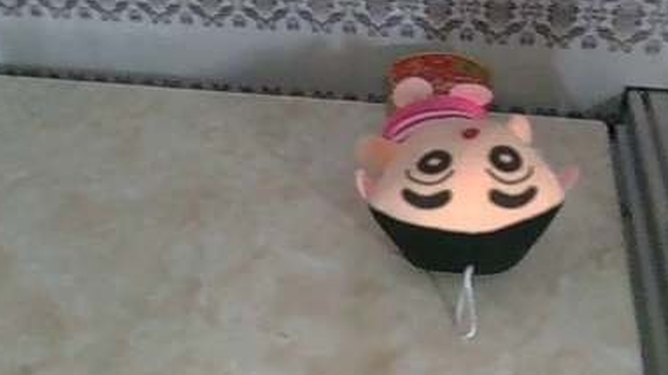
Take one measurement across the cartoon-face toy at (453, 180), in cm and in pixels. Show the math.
True size: about 10.4 cm
Edges: (400, 250), (499, 121)
Size in the image = sqrt((499 - 400)^2 + (250 - 121)^2) = 163 px
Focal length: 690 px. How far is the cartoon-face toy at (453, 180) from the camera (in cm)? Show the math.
Depth = focal length * true size / size in the image = 690 * 10.4 / 163 = 44.0 cm
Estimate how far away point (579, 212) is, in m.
0.523
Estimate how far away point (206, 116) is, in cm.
65.4
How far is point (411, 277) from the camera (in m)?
0.468
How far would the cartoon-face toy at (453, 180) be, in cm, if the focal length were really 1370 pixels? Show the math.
Depth = focal length * true size / size in the image = 1370 * 10.4 / 163 = 87.4 cm
